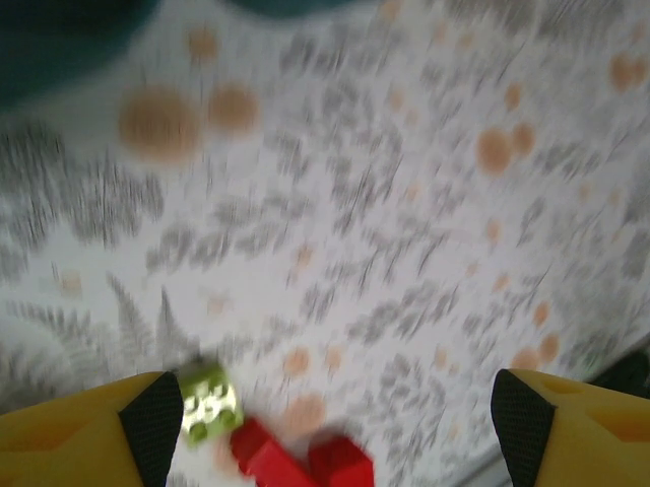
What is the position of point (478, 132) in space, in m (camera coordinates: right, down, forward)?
(0.124, -0.092, 0.324)

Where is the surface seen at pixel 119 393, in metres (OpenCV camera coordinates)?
(-0.042, 0.030, 0.079)

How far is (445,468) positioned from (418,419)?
0.188 ft

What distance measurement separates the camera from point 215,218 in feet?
0.749

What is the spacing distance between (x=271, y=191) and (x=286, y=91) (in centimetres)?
6.3

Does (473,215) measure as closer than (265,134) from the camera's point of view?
No

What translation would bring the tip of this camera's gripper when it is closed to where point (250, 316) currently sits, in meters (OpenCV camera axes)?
(-0.049, 0.009, 0.147)

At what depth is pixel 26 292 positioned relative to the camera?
18.8 cm

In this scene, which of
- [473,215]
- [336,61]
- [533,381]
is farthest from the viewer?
[473,215]

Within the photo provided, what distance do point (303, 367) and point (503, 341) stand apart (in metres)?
0.195

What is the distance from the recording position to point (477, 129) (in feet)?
1.060

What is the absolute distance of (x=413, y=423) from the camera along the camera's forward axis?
306 millimetres

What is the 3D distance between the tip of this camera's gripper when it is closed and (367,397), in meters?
0.207

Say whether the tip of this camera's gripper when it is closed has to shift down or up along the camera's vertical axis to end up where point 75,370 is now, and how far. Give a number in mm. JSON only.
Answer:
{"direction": "down", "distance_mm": 30}

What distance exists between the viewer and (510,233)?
13.70 inches

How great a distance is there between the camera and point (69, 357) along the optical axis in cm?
19.8

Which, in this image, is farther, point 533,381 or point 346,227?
point 346,227

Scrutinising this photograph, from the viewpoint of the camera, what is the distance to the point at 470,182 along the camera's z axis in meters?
0.322

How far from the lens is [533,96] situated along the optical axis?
354 millimetres

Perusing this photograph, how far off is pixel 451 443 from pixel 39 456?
0.334 m

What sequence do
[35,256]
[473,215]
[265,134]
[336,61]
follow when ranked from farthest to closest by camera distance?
[473,215]
[336,61]
[265,134]
[35,256]

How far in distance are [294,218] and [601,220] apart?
352 millimetres

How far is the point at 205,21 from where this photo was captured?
8.67 inches

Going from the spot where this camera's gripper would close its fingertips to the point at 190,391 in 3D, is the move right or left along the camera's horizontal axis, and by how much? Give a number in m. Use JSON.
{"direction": "left", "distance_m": 0.075}

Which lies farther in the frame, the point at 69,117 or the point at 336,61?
the point at 336,61

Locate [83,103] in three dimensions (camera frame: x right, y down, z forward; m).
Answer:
(-0.122, -0.070, 0.195)

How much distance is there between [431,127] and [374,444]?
24.1 centimetres
